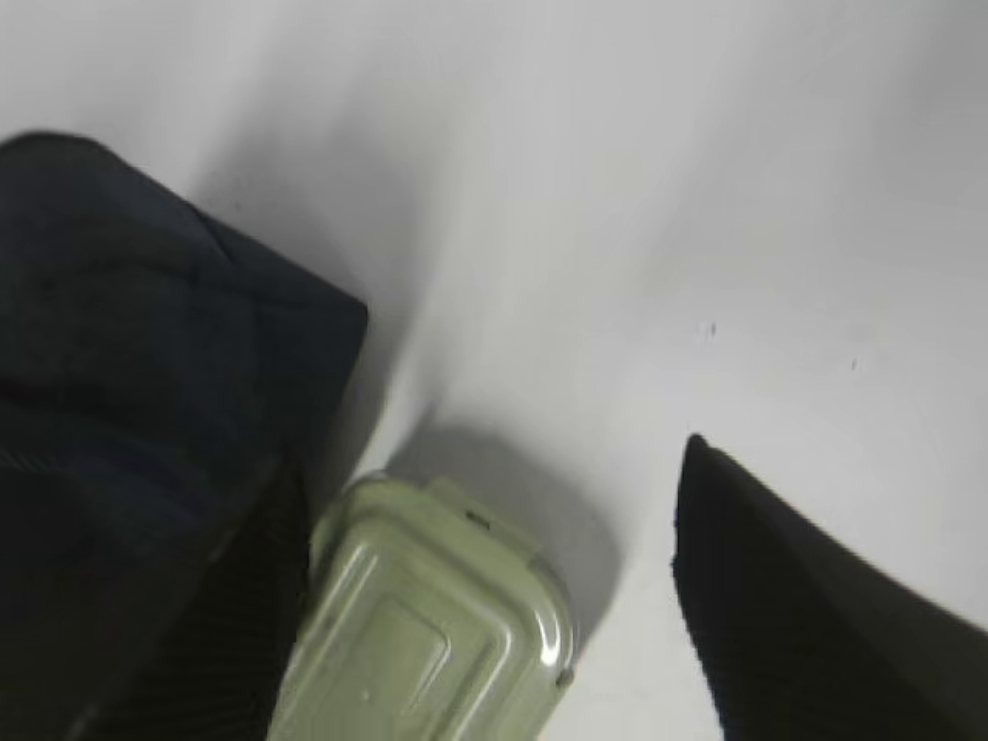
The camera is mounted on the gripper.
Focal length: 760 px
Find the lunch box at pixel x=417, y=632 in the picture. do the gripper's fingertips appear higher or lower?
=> In the picture, the gripper's fingertips appear higher than the lunch box at pixel x=417, y=632.
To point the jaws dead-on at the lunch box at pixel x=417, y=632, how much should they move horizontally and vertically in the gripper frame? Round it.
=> Roughly 2 cm to the left and 12 cm down.
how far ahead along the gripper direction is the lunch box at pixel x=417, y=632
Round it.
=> The lunch box at pixel x=417, y=632 is 9 cm ahead.
